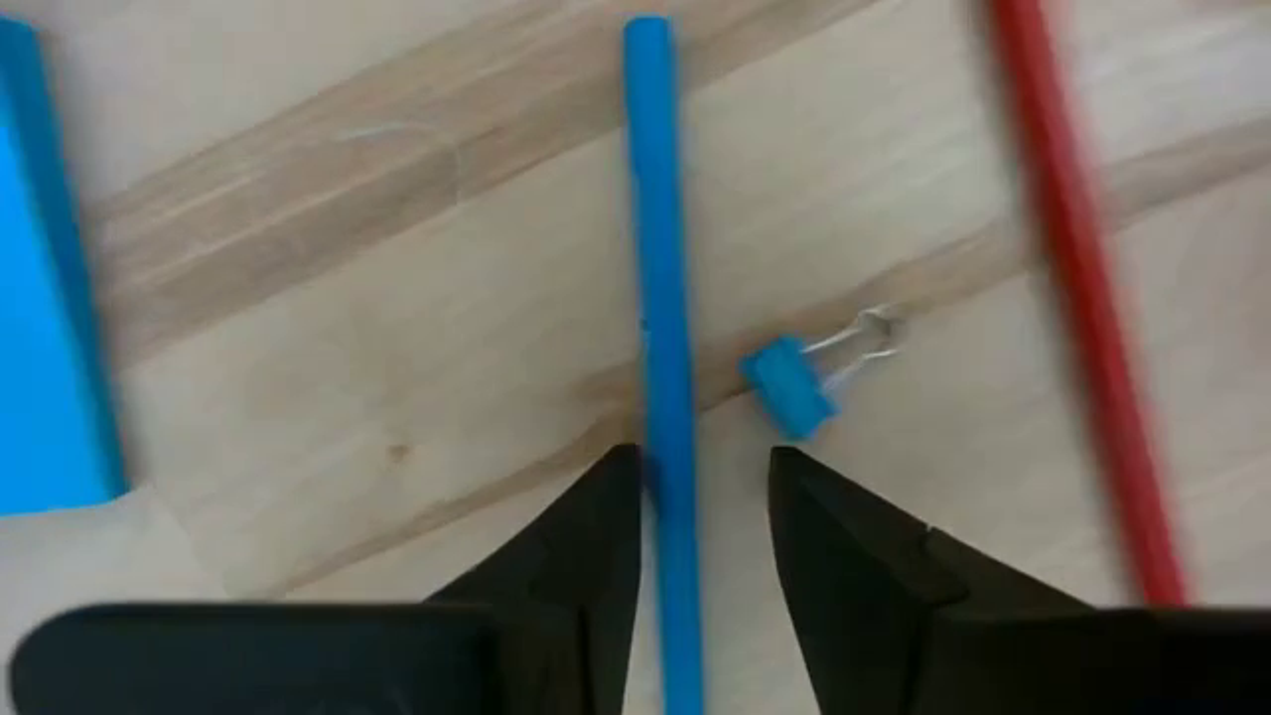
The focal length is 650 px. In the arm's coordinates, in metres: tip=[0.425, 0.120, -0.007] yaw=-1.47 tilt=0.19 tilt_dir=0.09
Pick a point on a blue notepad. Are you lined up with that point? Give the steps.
Blue notepad: at (60, 445)
Going straight down, the gripper lands at: (701, 470)
Error right in the picture ~ -0.102 m
Error up in the picture ~ 0.005 m
Picture right, in the arm's axes = (cos(yaw), sin(yaw)) = (cos(-1.47), sin(-1.47)) = (0.101, -0.995)
Picture up, in the arm's axes = (-sin(yaw), cos(yaw)) = (0.995, 0.101)
Move = error right * picture right + error up * picture up = -0.102 * (0.101, -0.995) + 0.005 * (0.995, 0.101) = (-0.005, 0.102) m
Goal = tip + move = (0.425, 0.120) + (-0.005, 0.102) = (0.420, 0.222) m
Length of the move = sqrt((-0.005)**2 + 0.102**2) = 0.102 m
Lined up (within 0.02 m)? 0.102 >= 0.02, so no
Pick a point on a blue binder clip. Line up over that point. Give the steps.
Blue binder clip: at (783, 376)
Going straight down, the gripper lands at: (701, 470)
Error right in the picture ~ 0.012 m
Error up in the picture ~ 0.018 m
Picture right, in the arm's axes = (cos(yaw), sin(yaw)) = (cos(-1.47), sin(-1.47)) = (0.101, -0.995)
Picture up, in the arm's axes = (-sin(yaw), cos(yaw)) = (0.995, 0.101)
Move = error right * picture right + error up * picture up = 0.012 * (0.101, -0.995) + 0.018 * (0.995, 0.101) = (0.019, -0.010) m
Goal = tip + move = (0.425, 0.120) + (0.019, -0.010) = (0.444, 0.110) m
Length of the move = sqrt(0.019**2 + (-0.010)**2) = 0.021 m
Already lined up (within 0.02 m)? 0.021 >= 0.02, so no
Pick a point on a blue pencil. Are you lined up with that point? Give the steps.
Blue pencil: at (646, 38)
Going straight down, the gripper lands at: (701, 470)
Error right in the picture ~ -0.009 m
Error up in the picture ~ 0.066 m
Picture right, in the arm's axes = (cos(yaw), sin(yaw)) = (cos(-1.47), sin(-1.47)) = (0.101, -0.995)
Picture up, in the arm's axes = (-sin(yaw), cos(yaw)) = (0.995, 0.101)
Move = error right * picture right + error up * picture up = -0.009 * (0.101, -0.995) + 0.066 * (0.995, 0.101) = (0.065, 0.016) m
Goal = tip + move = (0.425, 0.120) + (0.065, 0.016) = (0.490, 0.136) m
Length of the move = sqrt(0.065**2 + 0.016**2) = 0.067 m
Lined up (within 0.02 m)? 0.067 >= 0.02, so no
